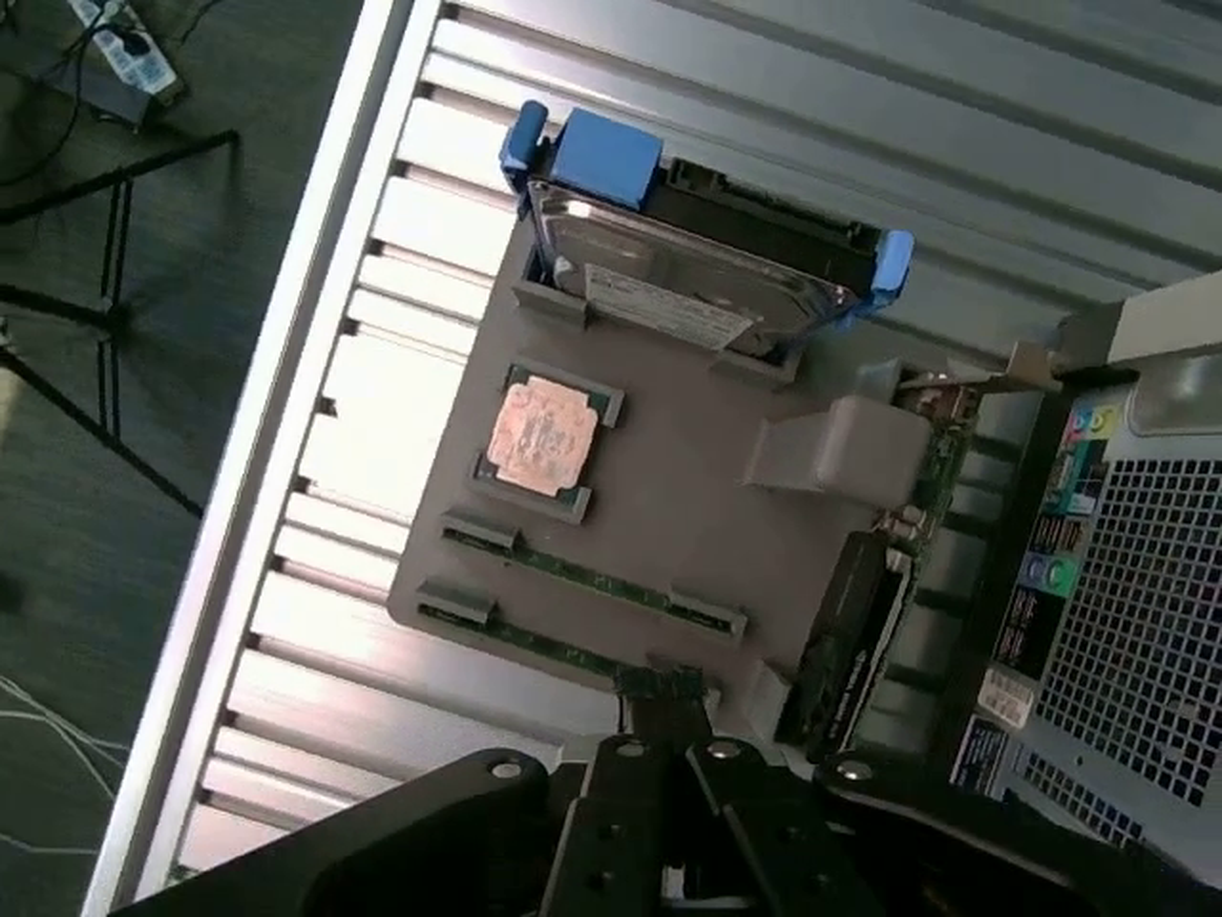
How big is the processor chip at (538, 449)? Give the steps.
Actual span ~ 4.9 cm
Edge pixels: (526, 487), (560, 384)
Span in pixels = sqrt((560 - 526)**2 + (487 - 384)**2) = 108 px
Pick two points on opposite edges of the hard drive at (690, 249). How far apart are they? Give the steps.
Actual span ~ 11.1 cm
Edge pixels: (510, 180), (858, 314)
Span in pixels = sqrt((858 - 510)**2 + (314 - 180)**2) = 373 px
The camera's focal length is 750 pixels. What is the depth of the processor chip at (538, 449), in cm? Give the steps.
Depth = focal length * actual span / span in pixels = 750 * 4.9 / 108 = 34.0 cm
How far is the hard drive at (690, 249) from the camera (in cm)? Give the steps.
Depth = focal length * actual span / span in pixels = 750 * 11.1 / 373 = 22.3 cm
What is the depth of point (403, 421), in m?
0.363
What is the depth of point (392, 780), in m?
0.365
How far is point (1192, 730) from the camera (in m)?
0.235
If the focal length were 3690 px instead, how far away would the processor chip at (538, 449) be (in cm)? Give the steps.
Depth = focal length * actual span / span in pixels = 3690 * 4.9 / 108 = 167.4 cm
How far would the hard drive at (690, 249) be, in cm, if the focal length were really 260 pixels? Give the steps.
Depth = focal length * actual span / span in pixels = 260 * 11.1 / 373 = 7.7 cm
